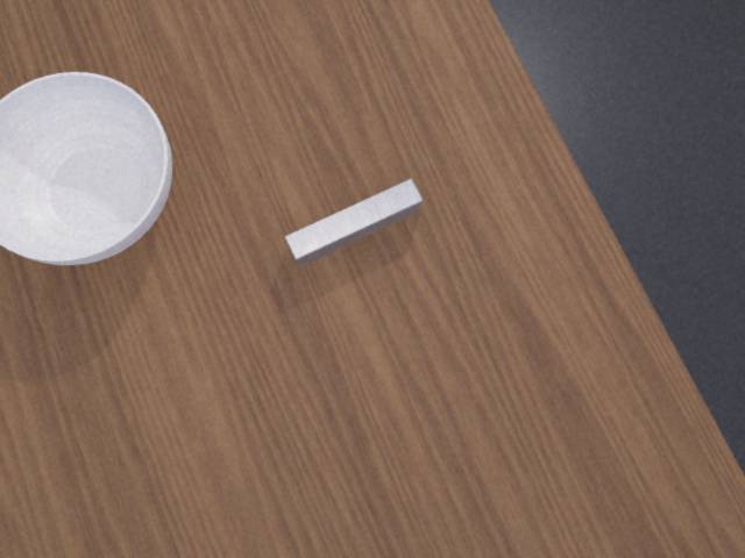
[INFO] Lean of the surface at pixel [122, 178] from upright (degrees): 90
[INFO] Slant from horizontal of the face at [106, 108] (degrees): 52
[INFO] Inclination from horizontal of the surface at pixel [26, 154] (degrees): 42
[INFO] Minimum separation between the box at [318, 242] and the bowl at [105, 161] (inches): 4
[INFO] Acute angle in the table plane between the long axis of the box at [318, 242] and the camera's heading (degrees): 62
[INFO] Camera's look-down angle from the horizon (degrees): 77
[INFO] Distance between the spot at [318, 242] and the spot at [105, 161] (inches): 9
